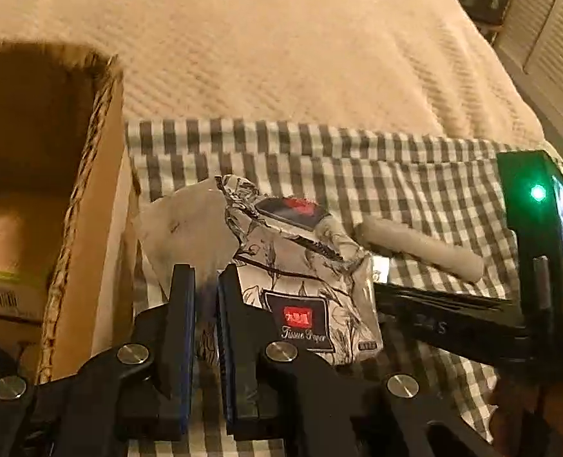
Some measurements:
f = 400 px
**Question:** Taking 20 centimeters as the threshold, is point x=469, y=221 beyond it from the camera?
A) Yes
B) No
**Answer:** A) Yes

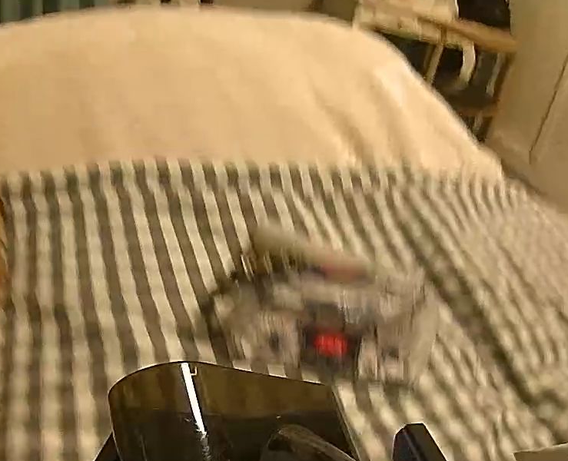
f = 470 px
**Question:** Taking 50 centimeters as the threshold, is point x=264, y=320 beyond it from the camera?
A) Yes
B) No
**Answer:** B) No

